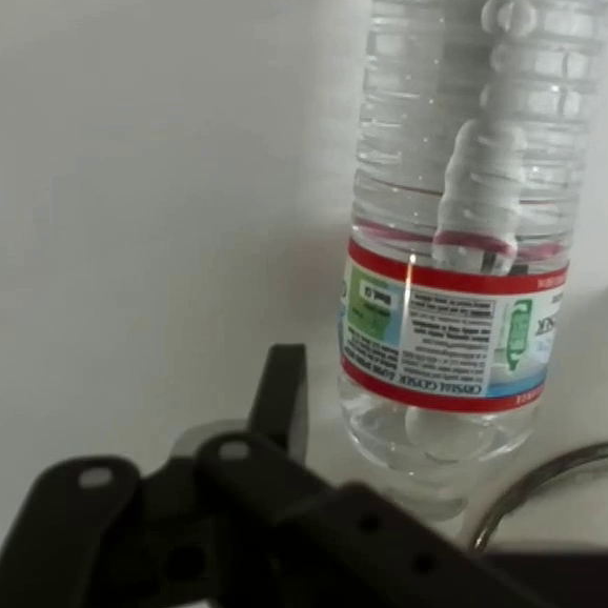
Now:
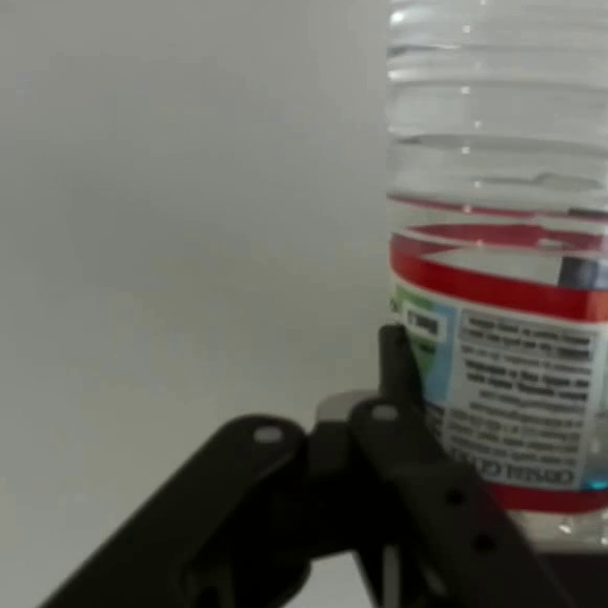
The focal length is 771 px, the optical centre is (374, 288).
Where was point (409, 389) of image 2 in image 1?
on the gripper
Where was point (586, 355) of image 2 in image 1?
moved
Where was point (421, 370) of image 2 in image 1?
on the gripper
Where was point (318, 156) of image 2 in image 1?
hidden
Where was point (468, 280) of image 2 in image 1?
moved
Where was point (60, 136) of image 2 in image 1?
[28, 397]
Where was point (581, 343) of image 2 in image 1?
moved
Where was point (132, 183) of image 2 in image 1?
[101, 429]
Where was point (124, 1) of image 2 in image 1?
[80, 270]
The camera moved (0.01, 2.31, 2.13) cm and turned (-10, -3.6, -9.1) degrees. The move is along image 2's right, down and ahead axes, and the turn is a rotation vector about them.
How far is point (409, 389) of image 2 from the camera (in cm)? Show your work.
Same point in image 1: it moves with the camera, so can't triangulate
Estimated depth: about 13.7 cm
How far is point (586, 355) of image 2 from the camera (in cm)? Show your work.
Same point in image 1: it moved, so can't triangulate
Estimated depth: about 13.0 cm
